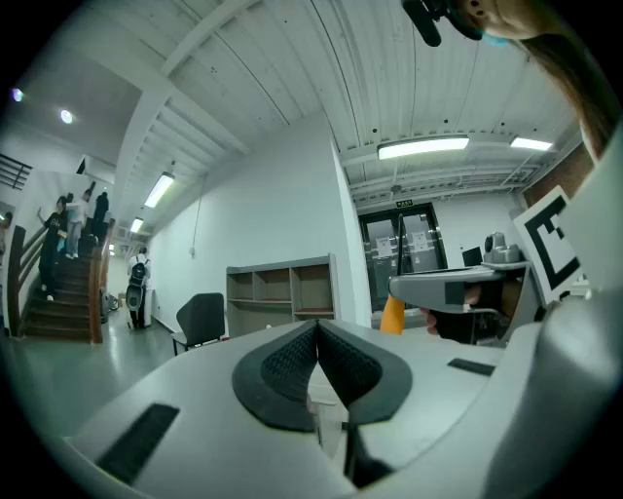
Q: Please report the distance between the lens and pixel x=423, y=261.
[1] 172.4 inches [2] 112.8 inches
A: 2
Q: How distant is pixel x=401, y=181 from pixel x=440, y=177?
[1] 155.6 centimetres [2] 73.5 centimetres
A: 2
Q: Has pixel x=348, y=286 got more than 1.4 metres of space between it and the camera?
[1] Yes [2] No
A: 2
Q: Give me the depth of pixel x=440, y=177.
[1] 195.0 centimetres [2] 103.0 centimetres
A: 1
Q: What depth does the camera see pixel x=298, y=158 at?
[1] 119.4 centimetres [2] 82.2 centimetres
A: 1
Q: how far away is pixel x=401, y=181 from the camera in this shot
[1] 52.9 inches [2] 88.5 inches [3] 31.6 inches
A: 2
